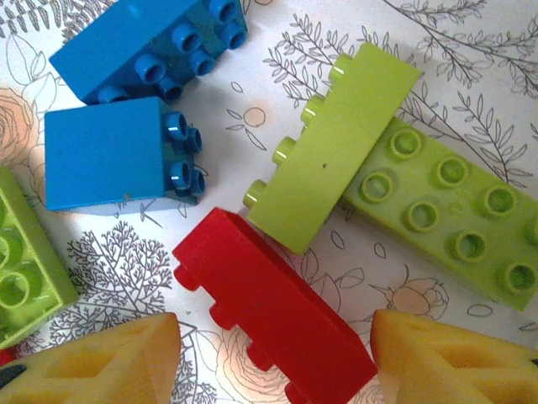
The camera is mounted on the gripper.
**Question:** Should the robot shift its gripper right or left to close the space between the gripper and the blue lego seen at (x=145, y=48)? Format: JSON
**Answer:** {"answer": "left"}

**Question:** Which sideways direction, as seen in the image, moves the gripper away from the green lego seen at (x=36, y=286)? Format: JSON
**Answer:** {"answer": "right"}

**Question:** gripper too close to the green brick seen at (x=346, y=122). which way should it move sideways, left or right? Format: JSON
**Answer:** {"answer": "left"}

**Question:** Should the green lego seen at (x=36, y=286) go down or up in the frame in order to reach the blue lego seen at (x=145, y=48)? Format: JSON
**Answer:** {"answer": "up"}

**Question:** When the red lego seen at (x=298, y=334) is moved to the green lego seen at (x=36, y=286), does it go right or left in the photo? Format: JSON
**Answer:** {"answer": "left"}

